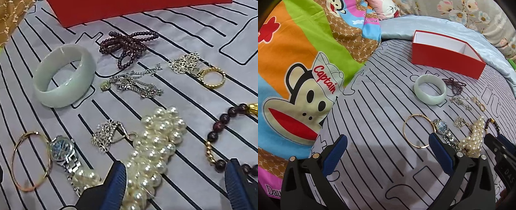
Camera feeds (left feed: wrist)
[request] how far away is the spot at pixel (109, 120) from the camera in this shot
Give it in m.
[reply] 0.195 m
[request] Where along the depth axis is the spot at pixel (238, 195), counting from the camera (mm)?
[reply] 85 mm
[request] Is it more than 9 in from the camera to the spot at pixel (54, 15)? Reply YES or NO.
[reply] YES
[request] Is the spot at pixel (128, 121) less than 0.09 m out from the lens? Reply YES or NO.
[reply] NO
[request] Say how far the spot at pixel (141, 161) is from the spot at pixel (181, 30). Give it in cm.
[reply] 14.1 cm
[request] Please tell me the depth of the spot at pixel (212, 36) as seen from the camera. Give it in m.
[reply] 0.208 m
